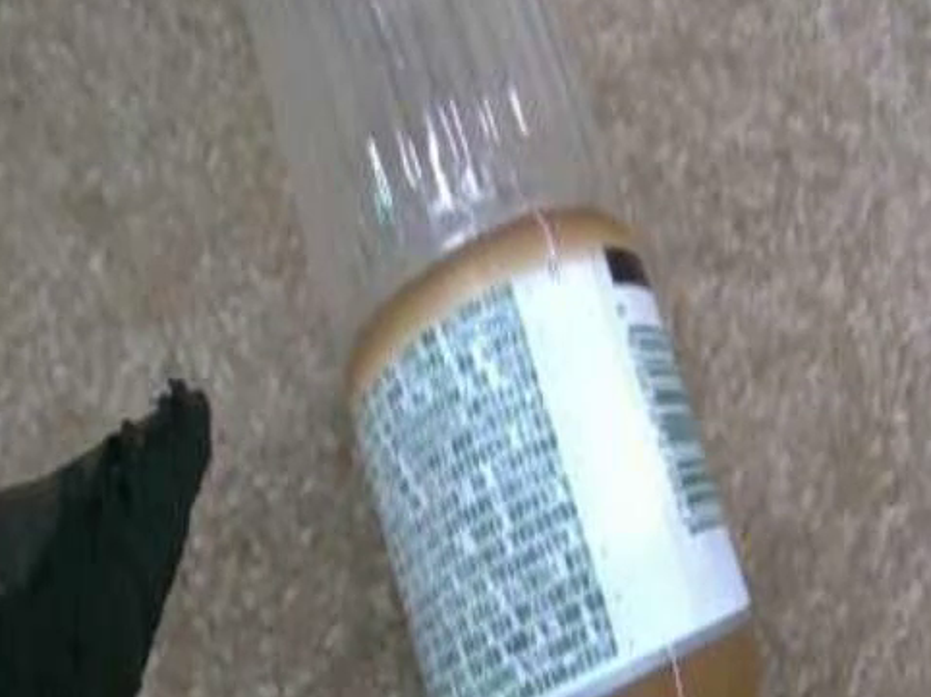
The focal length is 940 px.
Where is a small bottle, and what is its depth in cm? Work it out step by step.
Position in the image: (530, 441)
Opposite edges: (356, 431), (670, 341)
Size in pixels = sqrt((670 - 356)^2 + (431 - 341)^2) = 327 px
Actual size: about 5.0 cm
Depth = focal length * actual size / size in pixels = 940 * 5.0 / 327 = 14.4 cm
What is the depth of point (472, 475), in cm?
13.3
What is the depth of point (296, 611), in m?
0.164
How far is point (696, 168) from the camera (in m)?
0.212
